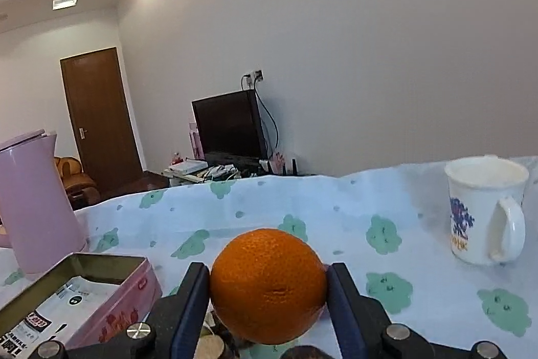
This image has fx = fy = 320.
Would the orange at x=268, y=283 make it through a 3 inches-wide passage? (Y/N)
Y
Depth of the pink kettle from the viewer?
15.7 inches
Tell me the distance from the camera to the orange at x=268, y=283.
4.0 inches
